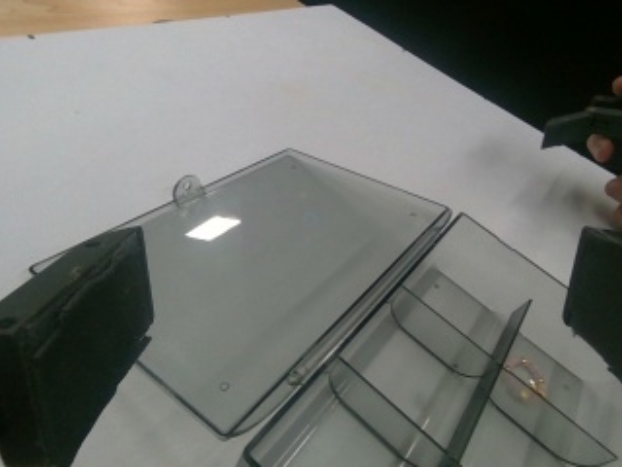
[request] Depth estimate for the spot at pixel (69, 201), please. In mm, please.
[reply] 223 millimeters
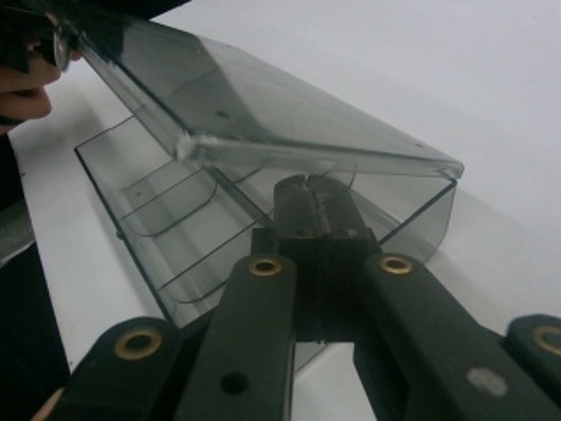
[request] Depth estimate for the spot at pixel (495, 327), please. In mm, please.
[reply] 155 millimeters
